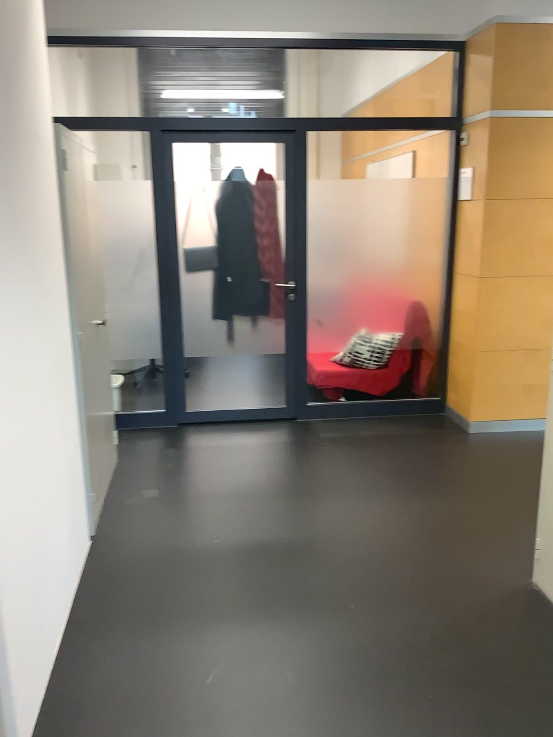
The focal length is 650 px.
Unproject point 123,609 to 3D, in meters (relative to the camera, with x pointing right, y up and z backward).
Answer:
(-0.60, -0.95, -2.57)

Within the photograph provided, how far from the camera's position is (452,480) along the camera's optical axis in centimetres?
379

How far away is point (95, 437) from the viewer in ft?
10.9

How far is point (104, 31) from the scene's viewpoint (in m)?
4.35

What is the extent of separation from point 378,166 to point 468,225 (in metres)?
0.75

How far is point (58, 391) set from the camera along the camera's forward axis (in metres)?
2.44

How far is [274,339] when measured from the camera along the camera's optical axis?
15.9 feet

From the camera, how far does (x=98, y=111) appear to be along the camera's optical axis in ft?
15.1

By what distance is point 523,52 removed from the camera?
410 centimetres

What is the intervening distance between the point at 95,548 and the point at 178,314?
2072 mm

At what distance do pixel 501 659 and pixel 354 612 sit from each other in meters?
0.55

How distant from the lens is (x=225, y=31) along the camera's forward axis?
4361 millimetres

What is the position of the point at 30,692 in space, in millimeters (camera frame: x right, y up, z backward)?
(-745, -985, -1986)

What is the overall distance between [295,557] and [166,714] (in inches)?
41.3

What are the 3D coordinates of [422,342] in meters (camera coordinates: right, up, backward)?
(1.11, 0.20, -4.99)

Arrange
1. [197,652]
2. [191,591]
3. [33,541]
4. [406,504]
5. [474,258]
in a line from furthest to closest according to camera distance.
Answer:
[474,258]
[406,504]
[191,591]
[197,652]
[33,541]

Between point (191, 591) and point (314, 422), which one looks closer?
point (191, 591)

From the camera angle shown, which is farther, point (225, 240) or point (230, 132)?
point (225, 240)

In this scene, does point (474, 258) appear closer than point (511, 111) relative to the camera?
No

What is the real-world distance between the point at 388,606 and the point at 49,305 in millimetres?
1739

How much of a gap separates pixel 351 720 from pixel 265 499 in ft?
5.36

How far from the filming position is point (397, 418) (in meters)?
4.92

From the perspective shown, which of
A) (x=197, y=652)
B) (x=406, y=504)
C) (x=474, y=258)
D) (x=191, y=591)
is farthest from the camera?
(x=474, y=258)
